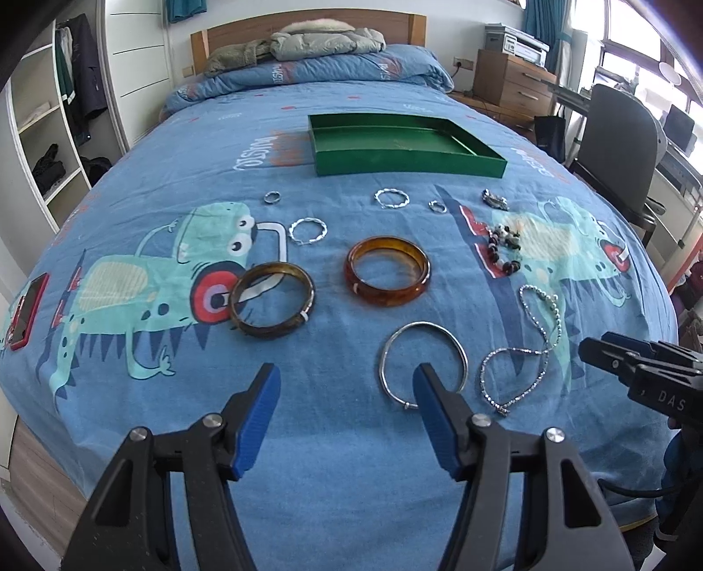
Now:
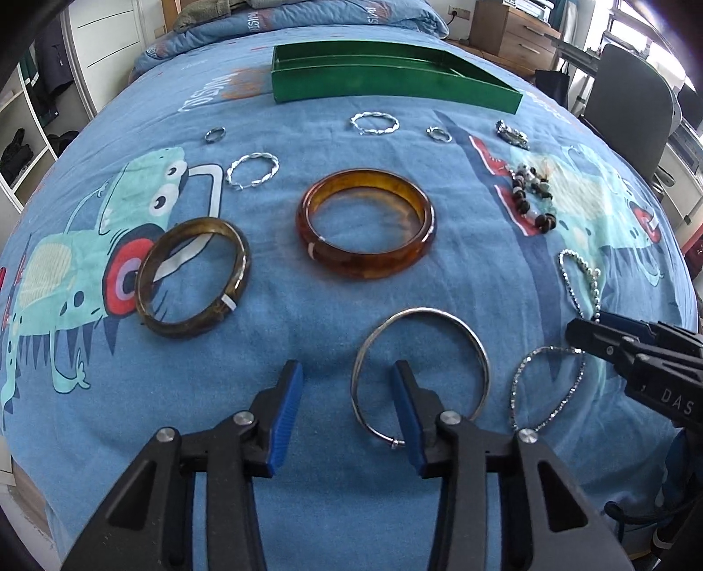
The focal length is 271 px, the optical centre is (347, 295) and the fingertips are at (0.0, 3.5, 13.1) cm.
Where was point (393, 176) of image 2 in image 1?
[404, 242]
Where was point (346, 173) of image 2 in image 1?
[374, 239]
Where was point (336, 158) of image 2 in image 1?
[366, 226]
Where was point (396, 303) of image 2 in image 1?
[406, 319]
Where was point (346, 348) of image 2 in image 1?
[377, 345]
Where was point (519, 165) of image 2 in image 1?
[496, 225]
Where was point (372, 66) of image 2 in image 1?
[389, 150]
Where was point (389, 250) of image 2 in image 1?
[402, 288]
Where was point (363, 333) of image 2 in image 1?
[386, 336]
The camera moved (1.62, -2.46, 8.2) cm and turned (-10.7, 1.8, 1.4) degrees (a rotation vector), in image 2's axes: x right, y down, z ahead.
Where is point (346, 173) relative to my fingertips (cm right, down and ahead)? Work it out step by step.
Same point in image 1: (374, 239)
Lens distortion: small
Without the rotation = (374, 239) rotated by (10.7, -1.8, -1.4) degrees = (365, 183)
Parallax in x = 365 − 346 = 19 px
Pixels from centre = 365 − 347 = 18 px
Depth = (focal length × move right − pixels from centre × move ahead) / parallax = (271 × 1.62 − 18 × 8.2) / 19 = (439.02 − 147.6) / 19 = 291.42 / 19 = 15.3 cm
Right of the camera ≈ -0.1 cm
Down from the camera ≈ -7.5 cm
Offset = (right, down, depth) − fingertips = (-0.1, -7.5, 15.3) − (0.0, 3.5, 13.1) = (-0.1, -11.0, 2.2) cm
Between the fingers? no
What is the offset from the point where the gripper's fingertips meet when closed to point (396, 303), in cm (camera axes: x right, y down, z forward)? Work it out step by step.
Same point in image 1: (406, 319)
Lens distortion: small
Without the rotation = (406, 319) rotated by (10.7, -1.8, -1.4) degrees = (397, 267)
Parallax in y = 267 − 303 = -36 px
Pixels from centre = 267 − 295 = -28 px
Depth = (focal length × move down − pixels from centre × move ahead) / parallax = (271 × (-2.46) − (-28) × 8.2) / (-36) = (-666.66 − (-229.6)) / (-36) = -437.06 / (-36) = 12.1 cm
Right of the camera = (x − centre x) × depth / focal length = (396 − 347) × 12.1 / 271 = 2.2 cm
Down from the camera = (y − centre y) × depth / focal length = (303 − 295) × 12.1 / 271 = 0.4 cm
Offset = (right, down, depth) − fingertips = (2.2, 0.4, 12.1) − (0.0, 3.5, 13.1) = (2.2, -3.1, -1.0) cm
Between the fingers? no
